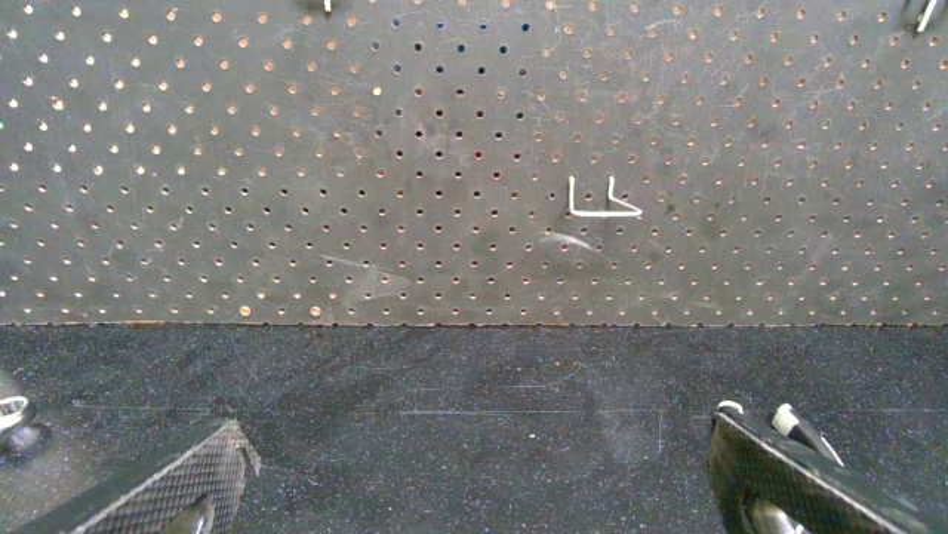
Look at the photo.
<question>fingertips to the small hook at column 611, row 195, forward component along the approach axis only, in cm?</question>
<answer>25.3 cm or so.</answer>
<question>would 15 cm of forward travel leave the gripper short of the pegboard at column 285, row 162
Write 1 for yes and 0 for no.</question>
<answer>1</answer>
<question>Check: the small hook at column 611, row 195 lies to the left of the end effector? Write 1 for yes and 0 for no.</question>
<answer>0</answer>
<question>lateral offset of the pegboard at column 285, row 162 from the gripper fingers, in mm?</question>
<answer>It comes to 132 mm to the left.</answer>
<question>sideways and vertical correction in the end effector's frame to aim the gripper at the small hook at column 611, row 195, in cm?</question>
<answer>The gripper should go 8.5 cm to the right and 2.8 cm down.</answer>
